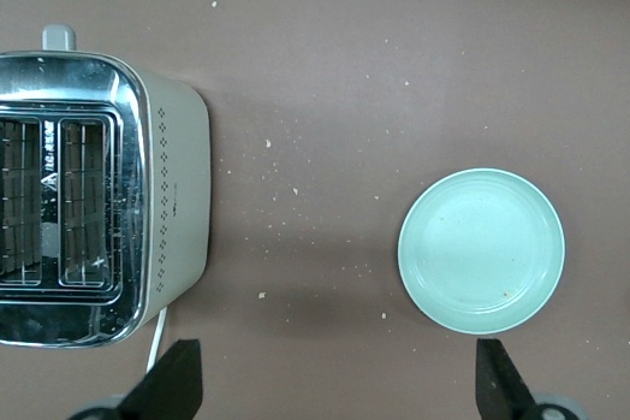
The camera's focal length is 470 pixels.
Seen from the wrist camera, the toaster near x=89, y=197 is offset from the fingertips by 236 millimetres left.
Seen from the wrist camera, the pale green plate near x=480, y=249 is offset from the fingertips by 144 millimetres right.
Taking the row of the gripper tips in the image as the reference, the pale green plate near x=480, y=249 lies above it.
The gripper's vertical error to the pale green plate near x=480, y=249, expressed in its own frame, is 67 millimetres down.
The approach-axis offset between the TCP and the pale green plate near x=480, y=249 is 398 millimetres.
